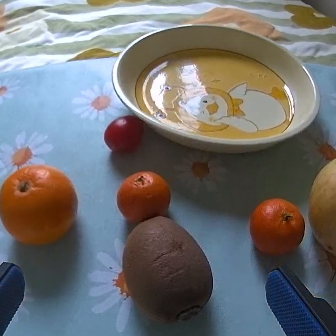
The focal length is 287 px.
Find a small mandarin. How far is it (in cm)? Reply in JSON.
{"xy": [143, 196], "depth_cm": 18.3}
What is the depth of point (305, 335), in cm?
7.4
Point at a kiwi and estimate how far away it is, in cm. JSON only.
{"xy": [166, 269], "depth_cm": 14.8}
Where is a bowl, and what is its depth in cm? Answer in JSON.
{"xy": [214, 93], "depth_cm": 27.0}
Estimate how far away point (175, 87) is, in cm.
27.9
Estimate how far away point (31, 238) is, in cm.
17.7
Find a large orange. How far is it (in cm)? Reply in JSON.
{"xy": [37, 204], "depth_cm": 17.1}
